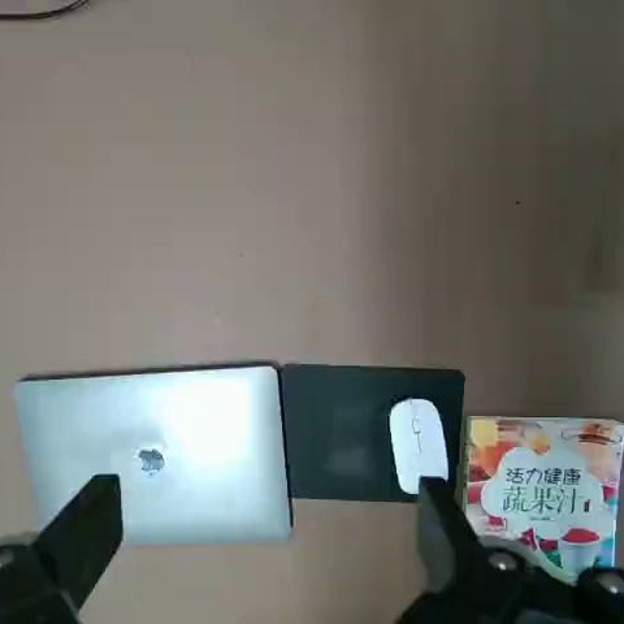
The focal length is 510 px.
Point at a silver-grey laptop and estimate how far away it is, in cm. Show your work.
Pixel: (191, 438)
Opposite edges: (28, 468), (284, 451)
Apparent size = √((284 - 28)² + (468 - 451)²) = 257 px
Physical size ≈ 30.4 cm
Distance = focal length · physical size / apparent size = 510 · 30.4 / 257 = 60.3 cm
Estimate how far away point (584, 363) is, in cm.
56.0
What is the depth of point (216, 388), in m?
0.566
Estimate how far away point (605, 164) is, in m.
0.524
